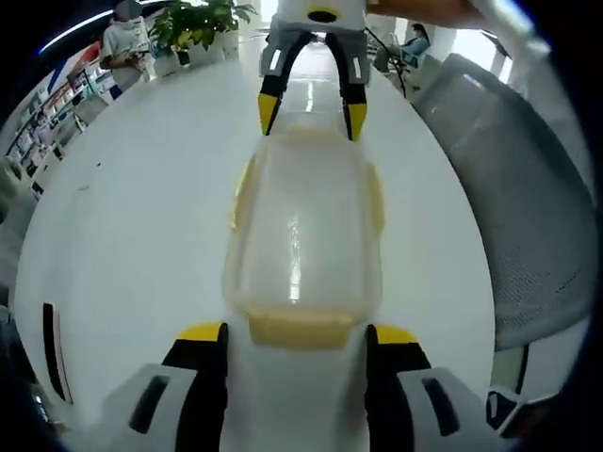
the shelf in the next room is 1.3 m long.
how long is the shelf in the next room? it's 1.3 m long.
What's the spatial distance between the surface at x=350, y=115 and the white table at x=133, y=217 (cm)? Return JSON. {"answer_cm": 25.2}
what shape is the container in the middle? it's a rectangle with rounded corners.
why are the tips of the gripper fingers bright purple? they're not purple, the fingertips are yellow.
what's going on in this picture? a gripper's-eye view of a white table shows a translucent container with yellowish clips between two sets of black and yellow gripper fingers, with a plant, a grey mesh chair and people in the background.
